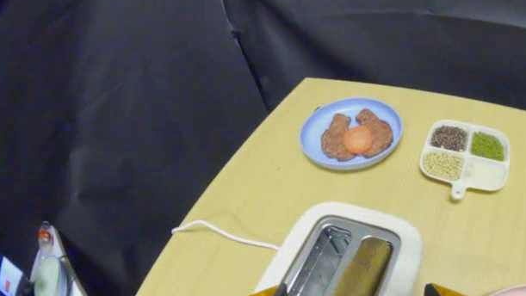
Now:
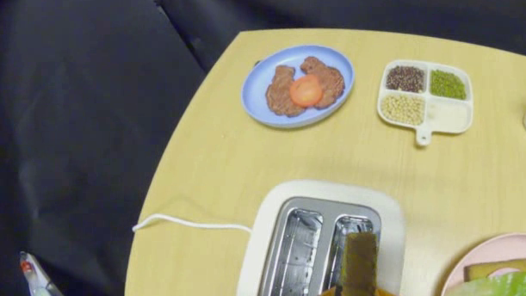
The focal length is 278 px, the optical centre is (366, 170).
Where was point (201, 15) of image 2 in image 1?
[272, 56]
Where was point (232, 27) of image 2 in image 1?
[298, 71]
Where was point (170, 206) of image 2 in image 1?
[214, 218]
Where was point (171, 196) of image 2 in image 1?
[217, 210]
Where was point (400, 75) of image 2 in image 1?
[445, 134]
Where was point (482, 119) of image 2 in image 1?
[516, 179]
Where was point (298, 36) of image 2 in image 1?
[357, 89]
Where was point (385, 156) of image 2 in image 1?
[420, 205]
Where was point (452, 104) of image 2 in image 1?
[489, 164]
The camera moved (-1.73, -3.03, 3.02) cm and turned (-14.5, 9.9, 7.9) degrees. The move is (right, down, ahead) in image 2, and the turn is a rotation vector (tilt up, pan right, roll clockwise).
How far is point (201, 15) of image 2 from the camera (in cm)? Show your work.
Same point in image 1: (272, 56)
Lens distortion: too large to triangulate
Depth ~ 55.9 cm
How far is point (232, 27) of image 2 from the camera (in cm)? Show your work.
Same point in image 1: (298, 71)
Lens distortion: too large to triangulate
Depth ~ 61.9 cm
